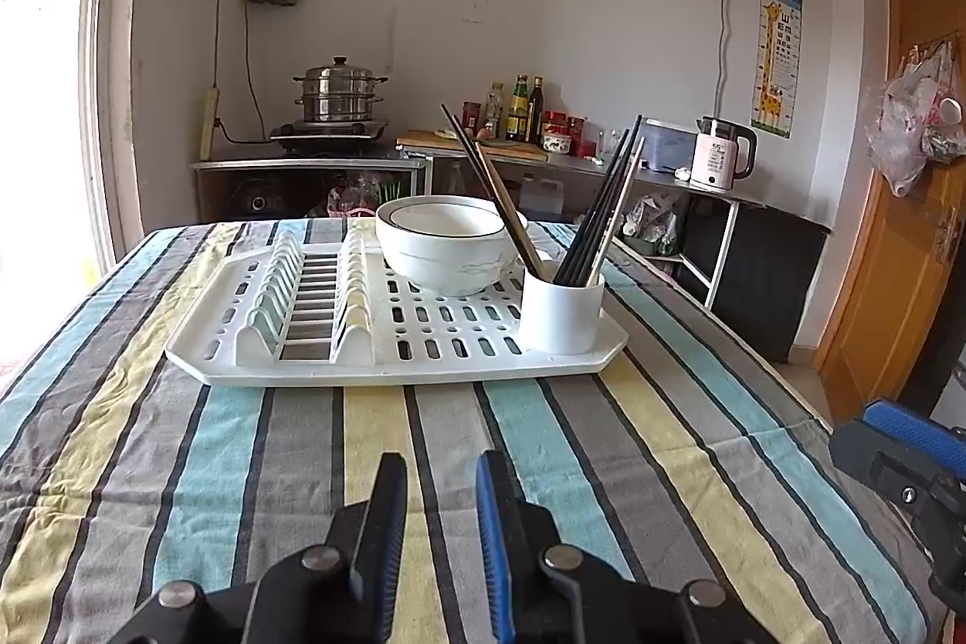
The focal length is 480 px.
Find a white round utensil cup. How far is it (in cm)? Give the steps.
Position in the image: (559, 319)
Endpoints: (521, 309), (599, 318)
Size in pixels = sqrt((599 - 521)^2 + (318 - 309)^2) = 79 px
Actual size: about 6.5 cm
Depth = focal length * actual size / size in pixels = 480 * 6.5 / 79 = 39.5 cm
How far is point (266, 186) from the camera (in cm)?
144.5
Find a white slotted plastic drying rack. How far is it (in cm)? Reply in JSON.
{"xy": [289, 312], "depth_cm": 42.3}
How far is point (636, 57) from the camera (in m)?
1.449
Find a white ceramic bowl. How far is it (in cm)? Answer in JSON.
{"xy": [452, 245], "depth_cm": 41.4}
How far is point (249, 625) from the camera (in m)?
0.061
